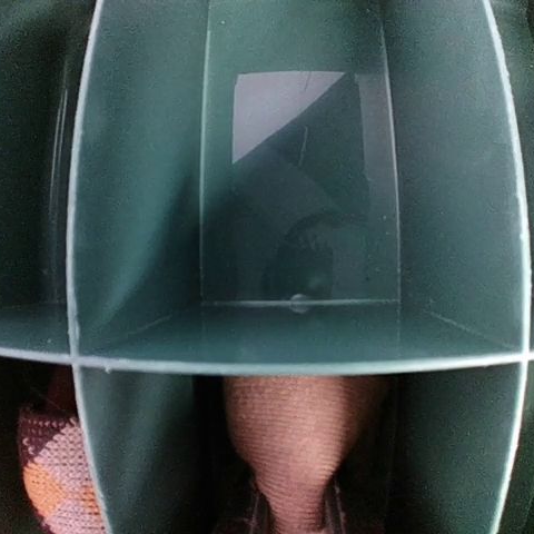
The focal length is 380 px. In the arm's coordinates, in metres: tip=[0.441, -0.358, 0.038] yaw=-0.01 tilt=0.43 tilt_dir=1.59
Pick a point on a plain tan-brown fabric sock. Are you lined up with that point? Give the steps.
Plain tan-brown fabric sock: pixel (288, 434)
Going straight down, the gripper lands at: (296, 470)
Offset right in the image ≈ -0.001 m
Offset up in the image ≈ 0.020 m
Image right, in the arm's axes = (cos(yaw), sin(yaw)) = (cos(-0.01), sin(-0.01)) = (1.000, -0.010)
Image up, in the arm's axes = (-sin(yaw), cos(yaw)) = (0.010, 1.000)
Move = offset right · image right + offset up · image up = -0.001 · (1.000, -0.010) + 0.020 · (0.010, 1.000) = (-0.001, 0.020) m
Target = tip + move = (0.441, -0.358) + (-0.001, 0.020) = (0.440, -0.338) m
Distance to move = √((-0.001)² + 0.020²) = 0.02002 m
Lined up (within 0.02 m)? 0.02002 ≥ 0.02, so no
